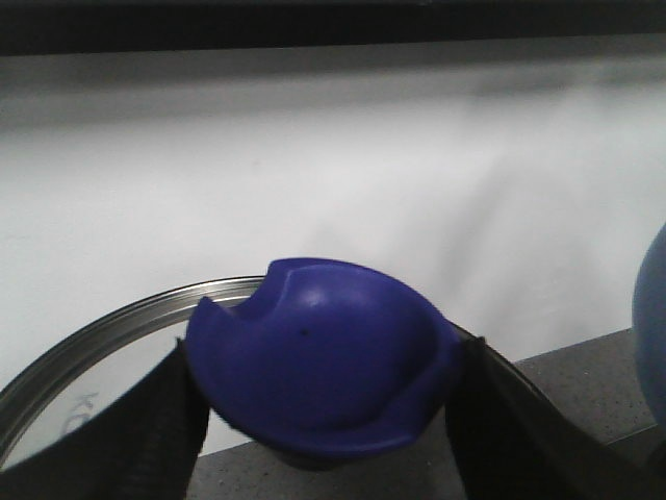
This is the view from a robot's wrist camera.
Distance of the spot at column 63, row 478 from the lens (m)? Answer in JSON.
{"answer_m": 0.063}

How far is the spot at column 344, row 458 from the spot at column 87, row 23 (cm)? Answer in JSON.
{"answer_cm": 17.8}

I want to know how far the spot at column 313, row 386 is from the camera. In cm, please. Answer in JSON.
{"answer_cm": 10.9}

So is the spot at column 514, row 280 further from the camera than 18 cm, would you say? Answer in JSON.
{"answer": true}

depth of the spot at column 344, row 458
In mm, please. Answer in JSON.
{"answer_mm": 85}

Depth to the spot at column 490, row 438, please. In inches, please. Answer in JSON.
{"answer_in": 3.6}

